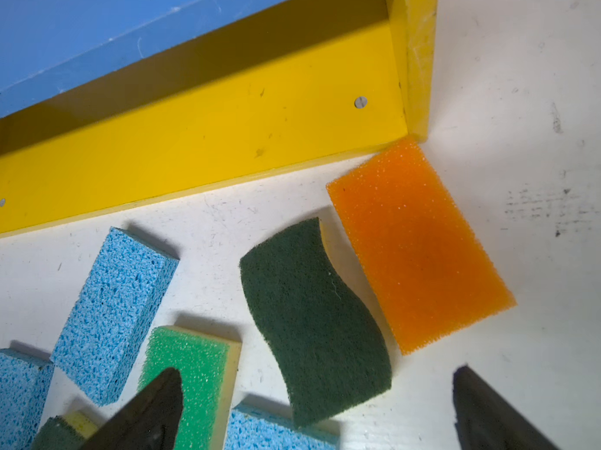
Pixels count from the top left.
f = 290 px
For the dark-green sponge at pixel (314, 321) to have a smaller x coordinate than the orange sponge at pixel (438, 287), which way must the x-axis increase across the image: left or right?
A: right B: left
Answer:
A: right
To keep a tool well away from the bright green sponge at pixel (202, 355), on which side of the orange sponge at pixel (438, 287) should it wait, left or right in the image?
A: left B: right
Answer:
B: right
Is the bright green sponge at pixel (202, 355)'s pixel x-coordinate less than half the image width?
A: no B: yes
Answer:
B: yes
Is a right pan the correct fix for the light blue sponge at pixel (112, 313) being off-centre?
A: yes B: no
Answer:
B: no
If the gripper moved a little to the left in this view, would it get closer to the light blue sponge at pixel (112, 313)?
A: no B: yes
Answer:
B: yes
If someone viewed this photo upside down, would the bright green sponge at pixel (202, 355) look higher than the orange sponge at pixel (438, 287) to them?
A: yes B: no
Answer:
A: yes
